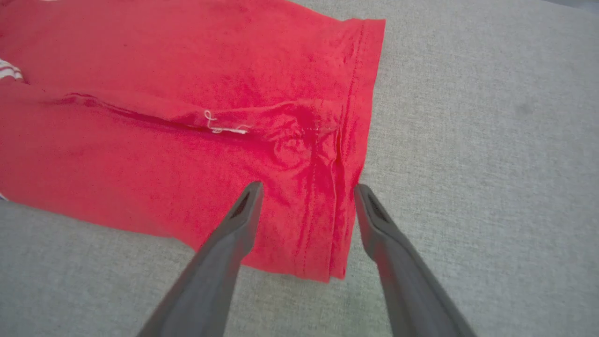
[request] Along the viewing direction, how far away is the point at [556, 301] (mm)? A rough figure will do.
[reply] The point at [556, 301] has a depth from the camera of 122 millimetres.
[request] How far into the scene is the point at [338, 270], counting from the camera (mm)? A rough figure will do.
[reply] The camera sees the point at [338, 270] at a depth of 128 millimetres.
[request] Of the point at [233, 65] and the point at [485, 220], which sits deeper in the scene?
[reply] Out of the point at [233, 65] and the point at [485, 220], the one further from the camera is the point at [233, 65].
